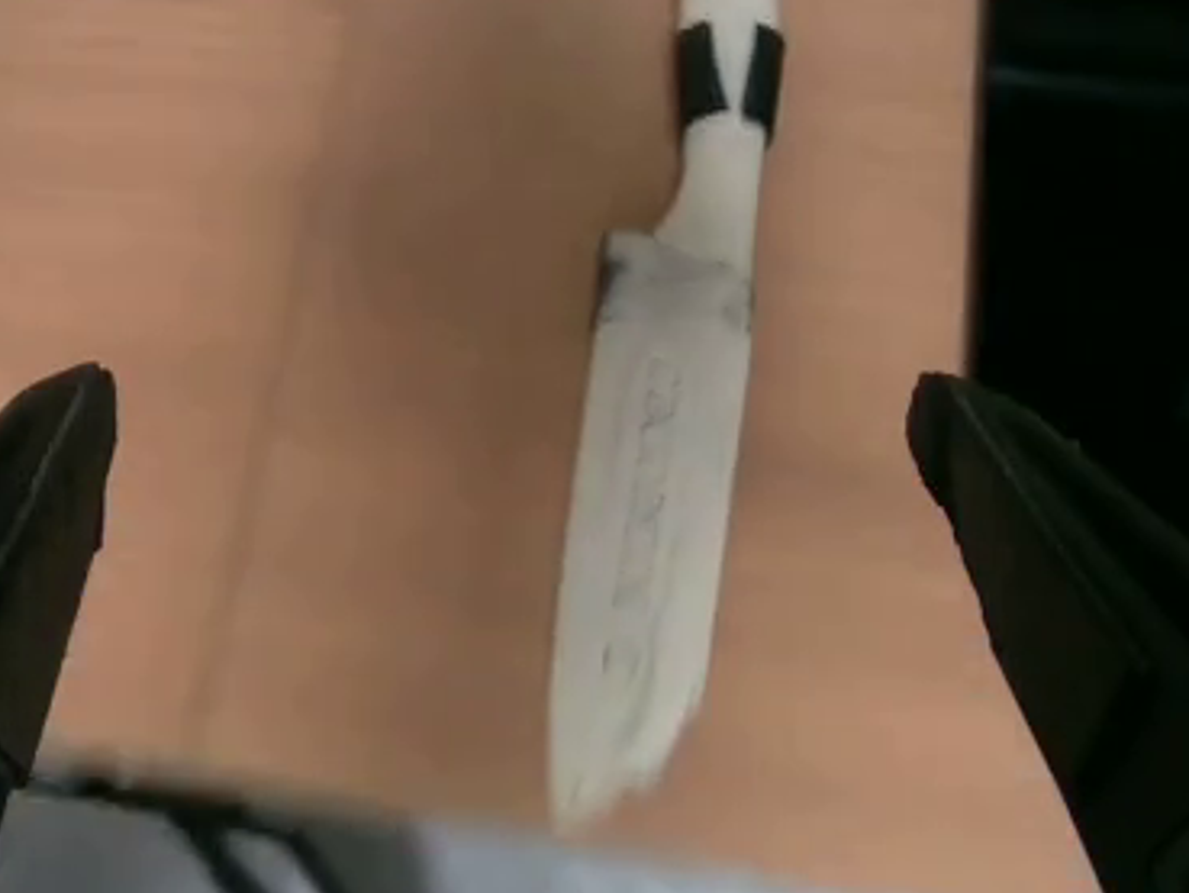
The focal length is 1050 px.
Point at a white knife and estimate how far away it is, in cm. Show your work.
Location: (652, 491)
Edges: (593, 353), (746, 373)
Size in the image = √((746 - 593)² + (373 - 353)²) = 154 px
Physical size ≈ 4.4 cm
Depth = focal length × physical size / size in the image = 1050 × 4.4 / 154 = 30.0 cm
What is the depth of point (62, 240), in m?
0.349
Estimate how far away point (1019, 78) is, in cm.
34.2
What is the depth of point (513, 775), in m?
0.289
